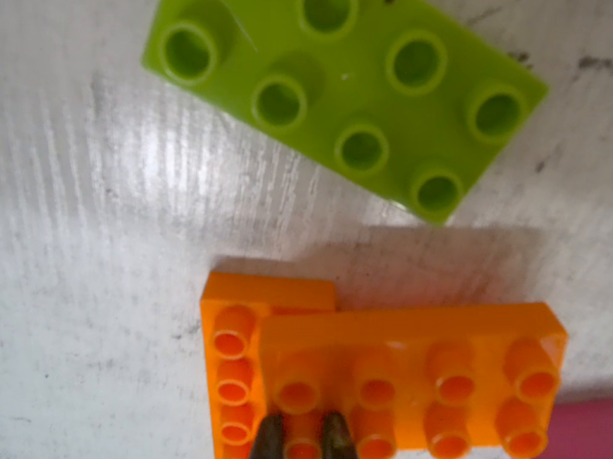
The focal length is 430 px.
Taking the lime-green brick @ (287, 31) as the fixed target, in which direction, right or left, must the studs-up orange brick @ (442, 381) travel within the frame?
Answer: left
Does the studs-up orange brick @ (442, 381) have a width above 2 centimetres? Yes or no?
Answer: yes
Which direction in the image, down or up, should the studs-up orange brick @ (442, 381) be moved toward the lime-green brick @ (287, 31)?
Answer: up
